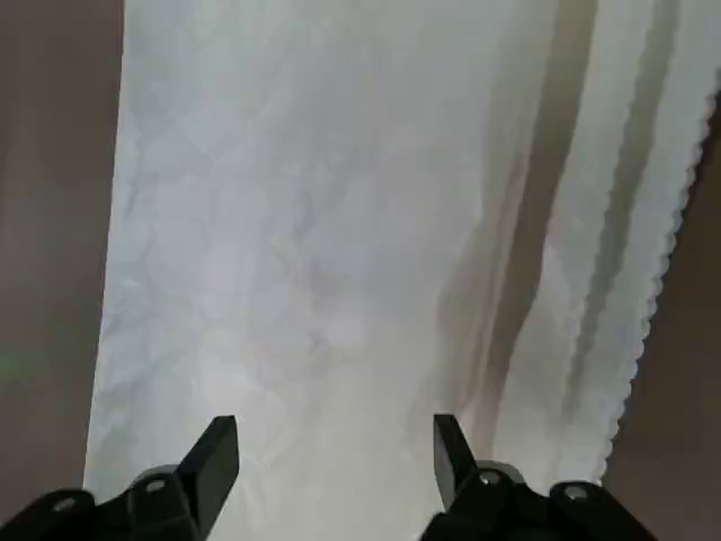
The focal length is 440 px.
Looking at this photo, is the point at [599, 510] or the point at [212, 143] farther from where the picture was taken? Reply in plain English.

The point at [212, 143] is further away.

Looking at this photo, is the point at [402, 306] or the point at [64, 479] farther from where the picture was taken? Reply in plain English.

The point at [64, 479] is further away.

Looking at this photo, is the point at [259, 399] or the point at [632, 308] farther from where the picture was taken? Reply in plain English.

The point at [259, 399] is further away.

How far are the point at [632, 308] and the point at [259, 399] from each other (millimetres)? Reply in plain English.

Straight line: 197 mm.

